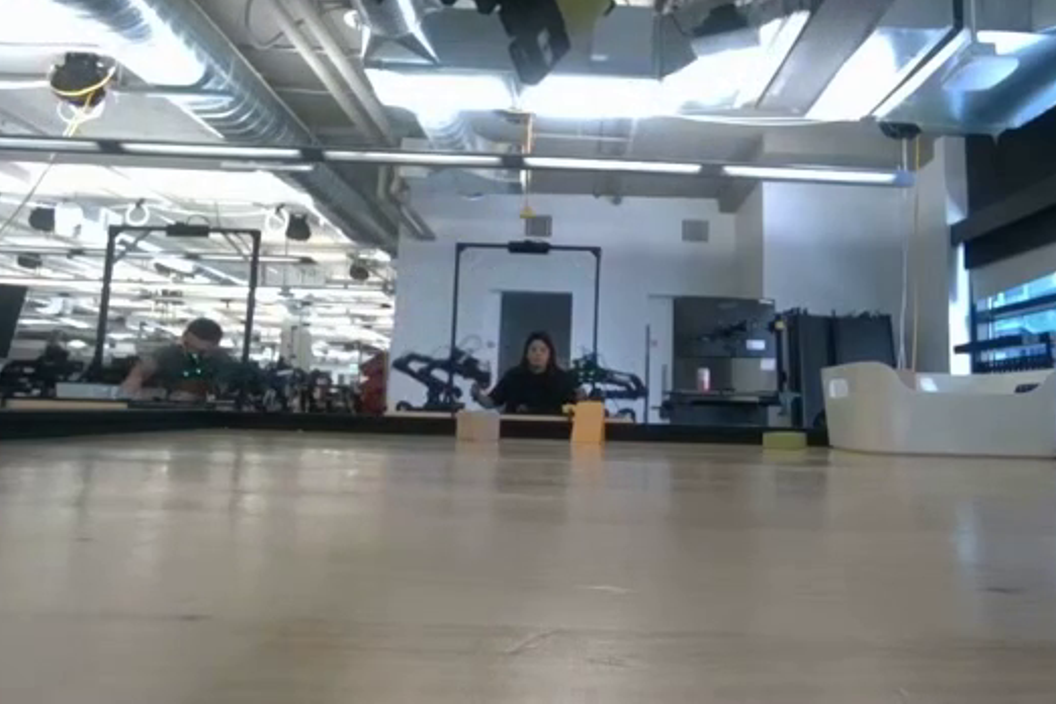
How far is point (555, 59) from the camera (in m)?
0.550
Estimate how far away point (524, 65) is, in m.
0.525
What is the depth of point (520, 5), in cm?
48.3
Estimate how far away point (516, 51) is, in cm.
51.8
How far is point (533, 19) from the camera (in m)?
0.484
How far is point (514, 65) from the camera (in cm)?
53.2
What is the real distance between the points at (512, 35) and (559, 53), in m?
0.046
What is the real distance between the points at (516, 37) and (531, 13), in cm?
5.0
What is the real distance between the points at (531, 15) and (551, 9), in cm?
1.7
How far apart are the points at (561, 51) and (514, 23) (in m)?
0.062
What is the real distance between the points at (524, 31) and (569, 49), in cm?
7.4
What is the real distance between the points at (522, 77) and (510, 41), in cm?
2.8
